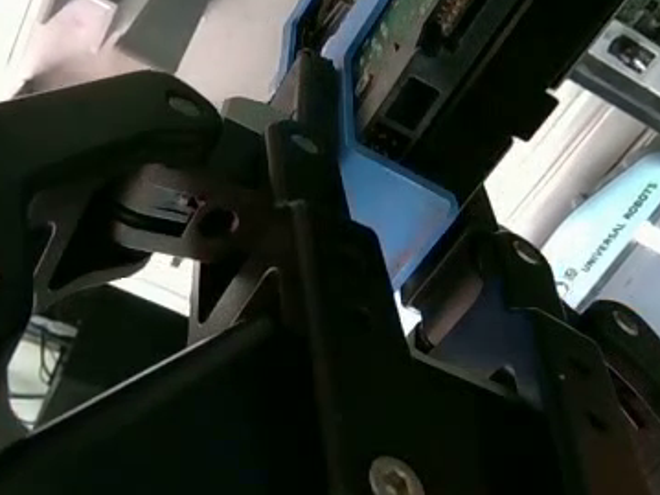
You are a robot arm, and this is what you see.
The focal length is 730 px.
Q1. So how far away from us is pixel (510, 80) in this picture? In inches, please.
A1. About 4.9 in.

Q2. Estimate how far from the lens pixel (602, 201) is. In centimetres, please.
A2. It's roughly 48.6 cm from the lens.

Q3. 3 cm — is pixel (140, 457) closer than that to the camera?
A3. no

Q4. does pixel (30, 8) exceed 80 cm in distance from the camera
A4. no

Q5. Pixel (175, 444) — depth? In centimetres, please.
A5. 6.9 cm, roughly.

